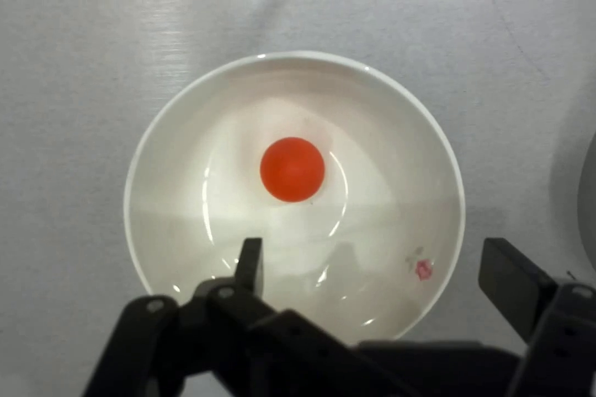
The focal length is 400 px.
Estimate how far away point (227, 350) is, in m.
0.12
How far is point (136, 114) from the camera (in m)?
0.27
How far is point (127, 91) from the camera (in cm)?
26.9
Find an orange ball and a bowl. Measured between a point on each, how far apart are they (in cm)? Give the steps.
Orange ball: pixel (292, 169), depth: about 24.0 cm
Bowl: pixel (395, 138), depth: about 23.3 cm
Difference in the image plane: about 6.2 cm
Depth difference = 24.0 - 23.3 = 0.7 cm
Total distance = sqrt(difference in the image plane^2 + depth difference^2) = sqrt(6.2^2 + 0.7^2) = 6.2 cm
